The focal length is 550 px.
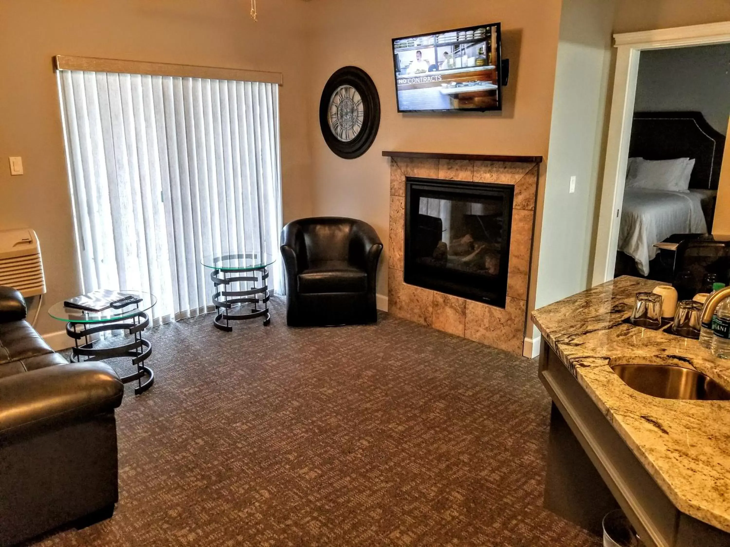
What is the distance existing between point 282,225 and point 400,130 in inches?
62.1

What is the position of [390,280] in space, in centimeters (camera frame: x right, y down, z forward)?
(23, 6, 494)

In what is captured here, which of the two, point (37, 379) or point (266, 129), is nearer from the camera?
point (37, 379)

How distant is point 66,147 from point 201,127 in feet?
3.57

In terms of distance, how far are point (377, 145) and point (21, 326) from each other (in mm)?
3059

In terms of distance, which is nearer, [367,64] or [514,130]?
[514,130]

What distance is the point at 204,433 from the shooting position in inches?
118

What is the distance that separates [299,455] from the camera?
2.78 meters

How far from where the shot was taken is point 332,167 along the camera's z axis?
5340mm

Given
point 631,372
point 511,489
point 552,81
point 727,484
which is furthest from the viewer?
point 552,81

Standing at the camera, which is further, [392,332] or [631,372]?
[392,332]

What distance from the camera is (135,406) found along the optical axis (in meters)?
3.29

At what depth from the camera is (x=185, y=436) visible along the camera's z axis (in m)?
2.96

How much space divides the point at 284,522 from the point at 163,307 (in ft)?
9.40

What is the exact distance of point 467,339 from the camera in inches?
171

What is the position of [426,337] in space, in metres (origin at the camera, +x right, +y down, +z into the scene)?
(0.49, 0.52, 4.39)

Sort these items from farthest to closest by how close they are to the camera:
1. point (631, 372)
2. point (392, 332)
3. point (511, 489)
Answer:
point (392, 332)
point (511, 489)
point (631, 372)

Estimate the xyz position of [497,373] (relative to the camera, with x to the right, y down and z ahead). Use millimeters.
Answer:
(907, 681, 3744)

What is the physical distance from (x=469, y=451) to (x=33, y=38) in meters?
3.84

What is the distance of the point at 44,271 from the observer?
4.01 meters

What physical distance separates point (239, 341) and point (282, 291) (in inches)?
52.4

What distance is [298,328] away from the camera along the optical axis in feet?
15.1

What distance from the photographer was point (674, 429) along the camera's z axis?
1392mm
